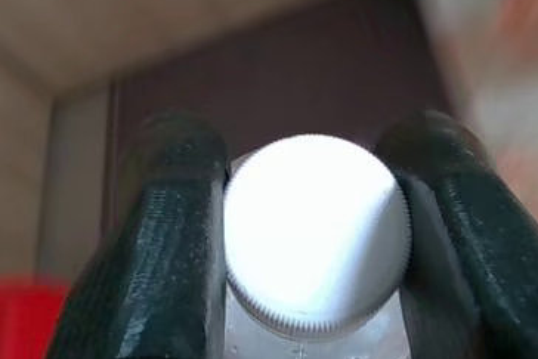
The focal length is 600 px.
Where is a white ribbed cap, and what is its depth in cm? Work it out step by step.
Location: (317, 231)
Opposite edges: (317, 135), (317, 336)
Span in pixels = 336 - 135 = 201 px
Real span: about 2.7 cm
Depth = focal length * real span / span in pixels = 600 * 2.7 / 201 = 8.1 cm
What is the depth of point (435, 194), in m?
0.072
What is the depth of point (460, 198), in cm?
6.9
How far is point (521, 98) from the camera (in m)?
0.226
